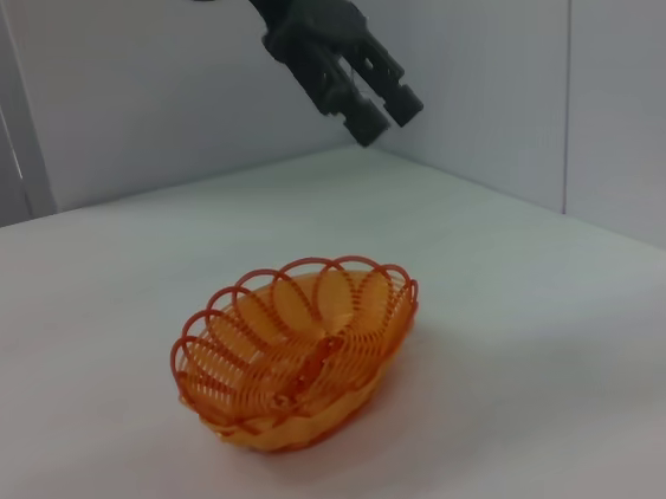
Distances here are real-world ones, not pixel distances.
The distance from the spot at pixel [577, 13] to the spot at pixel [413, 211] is 0.238 meters.
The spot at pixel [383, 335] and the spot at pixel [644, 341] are 0.166 meters apart.
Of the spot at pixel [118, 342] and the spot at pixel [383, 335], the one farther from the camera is the spot at pixel [118, 342].
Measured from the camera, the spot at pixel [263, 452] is 0.392 meters away.
